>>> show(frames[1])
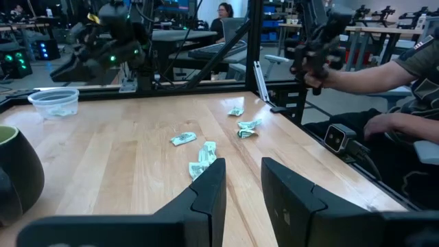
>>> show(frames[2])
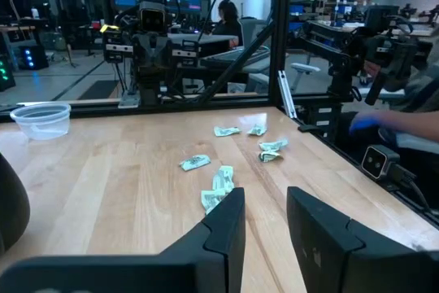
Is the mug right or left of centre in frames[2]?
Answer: left
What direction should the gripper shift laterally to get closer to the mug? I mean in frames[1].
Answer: left
